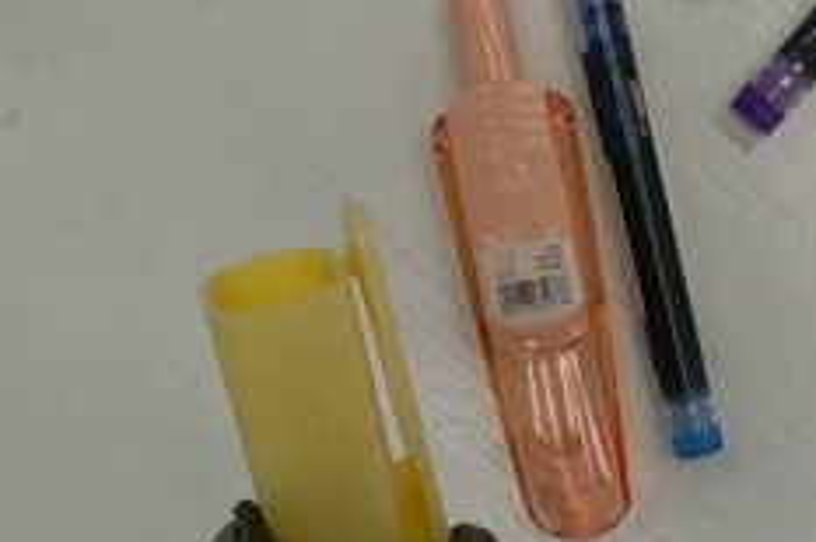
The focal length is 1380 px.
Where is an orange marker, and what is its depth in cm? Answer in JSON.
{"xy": [509, 162], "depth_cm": 25.1}
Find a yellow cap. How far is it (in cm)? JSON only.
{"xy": [355, 512], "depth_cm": 13.6}
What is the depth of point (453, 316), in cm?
27.1
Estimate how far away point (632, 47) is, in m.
0.249
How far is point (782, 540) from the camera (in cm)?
26.3
